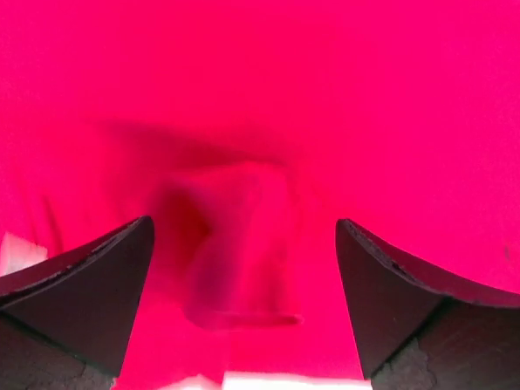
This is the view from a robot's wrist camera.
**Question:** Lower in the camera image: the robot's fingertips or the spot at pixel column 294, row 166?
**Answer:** The robot's fingertips.

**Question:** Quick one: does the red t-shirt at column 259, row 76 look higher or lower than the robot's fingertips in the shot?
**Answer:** Higher.

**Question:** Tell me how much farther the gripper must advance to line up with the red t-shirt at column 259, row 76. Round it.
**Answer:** Roughly 7 centimeters.

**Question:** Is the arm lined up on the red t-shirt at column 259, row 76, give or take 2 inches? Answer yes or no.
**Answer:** yes

